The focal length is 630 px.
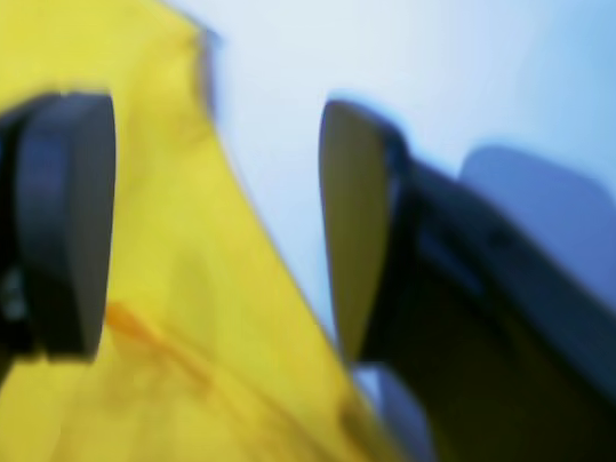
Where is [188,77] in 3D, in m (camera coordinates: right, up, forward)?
(-0.039, 0.049, 0.195)

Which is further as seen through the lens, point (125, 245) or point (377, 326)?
point (125, 245)

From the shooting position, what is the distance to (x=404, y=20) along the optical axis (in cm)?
17.4

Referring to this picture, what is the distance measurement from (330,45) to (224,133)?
43 mm

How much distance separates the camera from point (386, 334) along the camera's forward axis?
0.09 m

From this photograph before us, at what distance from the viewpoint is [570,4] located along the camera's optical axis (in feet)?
0.53

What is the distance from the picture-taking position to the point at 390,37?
0.18 meters

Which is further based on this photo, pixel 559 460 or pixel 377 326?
pixel 377 326

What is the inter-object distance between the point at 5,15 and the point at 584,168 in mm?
196

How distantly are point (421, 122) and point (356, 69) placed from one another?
0.02 metres

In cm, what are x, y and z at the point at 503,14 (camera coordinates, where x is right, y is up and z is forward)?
(4.9, 5.6, 16.7)

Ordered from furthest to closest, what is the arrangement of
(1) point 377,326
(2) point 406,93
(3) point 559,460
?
(2) point 406,93 → (1) point 377,326 → (3) point 559,460

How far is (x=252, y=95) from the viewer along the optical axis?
19.2cm

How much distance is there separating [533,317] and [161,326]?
0.17 m

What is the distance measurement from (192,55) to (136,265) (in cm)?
7.7

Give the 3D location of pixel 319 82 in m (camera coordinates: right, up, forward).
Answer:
(0.003, 0.044, 0.185)

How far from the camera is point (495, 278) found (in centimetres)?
7.5

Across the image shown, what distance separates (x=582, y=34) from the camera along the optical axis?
0.535ft

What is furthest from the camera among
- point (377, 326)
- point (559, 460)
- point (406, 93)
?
point (406, 93)

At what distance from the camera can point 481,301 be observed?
0.08m

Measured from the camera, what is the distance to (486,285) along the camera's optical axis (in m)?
0.08

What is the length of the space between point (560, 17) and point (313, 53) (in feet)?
0.21
